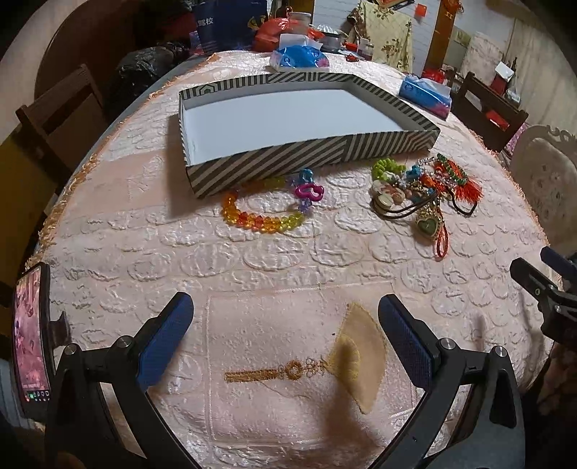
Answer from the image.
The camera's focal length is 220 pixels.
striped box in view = YES
